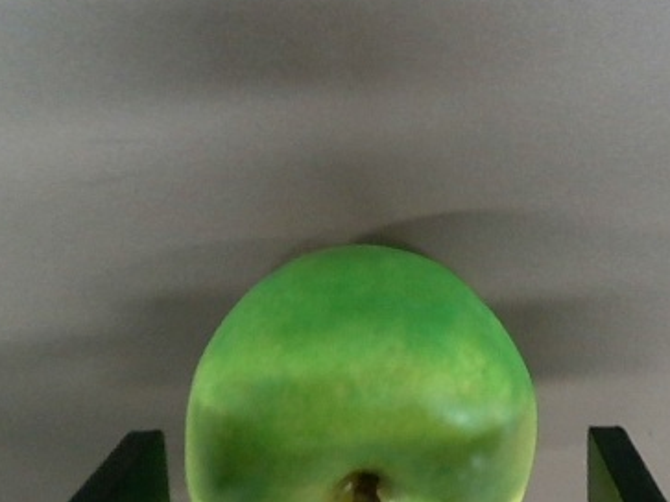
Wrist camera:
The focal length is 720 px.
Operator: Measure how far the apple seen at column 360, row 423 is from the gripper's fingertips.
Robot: 24 mm
